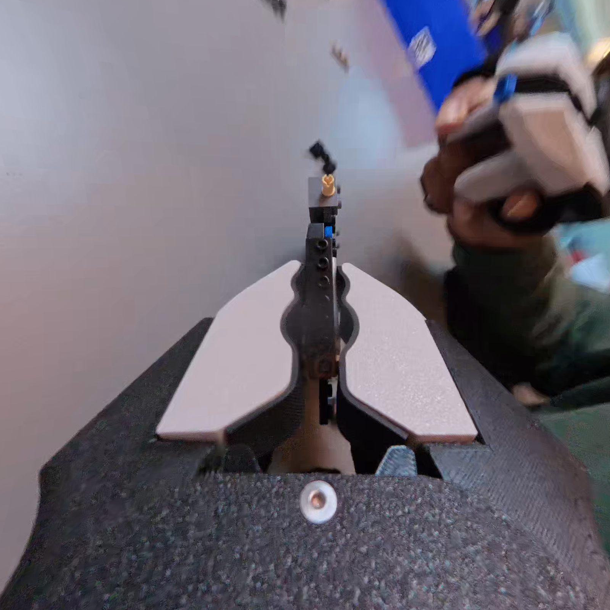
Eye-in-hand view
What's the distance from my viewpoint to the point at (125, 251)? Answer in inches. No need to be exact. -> 5 inches
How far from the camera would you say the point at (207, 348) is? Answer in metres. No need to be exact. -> 0.08 metres
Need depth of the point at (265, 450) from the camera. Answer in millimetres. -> 74 millimetres
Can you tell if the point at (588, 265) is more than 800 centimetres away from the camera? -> nope
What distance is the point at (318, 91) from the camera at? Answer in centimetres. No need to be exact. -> 25 centimetres
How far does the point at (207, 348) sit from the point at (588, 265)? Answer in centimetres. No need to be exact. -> 539 centimetres
